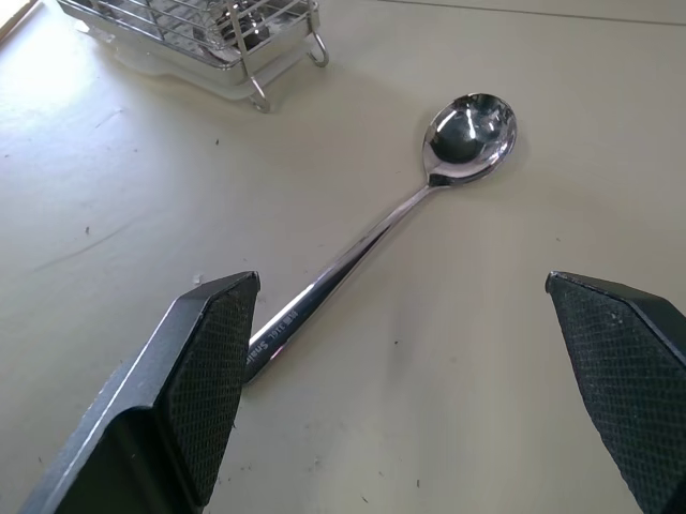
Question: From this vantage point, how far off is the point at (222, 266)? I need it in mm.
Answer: 188

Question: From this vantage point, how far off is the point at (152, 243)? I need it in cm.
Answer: 20.1

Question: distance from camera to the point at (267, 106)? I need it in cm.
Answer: 25.1

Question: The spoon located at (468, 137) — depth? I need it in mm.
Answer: 208

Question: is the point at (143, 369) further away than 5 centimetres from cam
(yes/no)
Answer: yes

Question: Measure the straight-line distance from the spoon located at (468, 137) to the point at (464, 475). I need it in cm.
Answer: 15.0

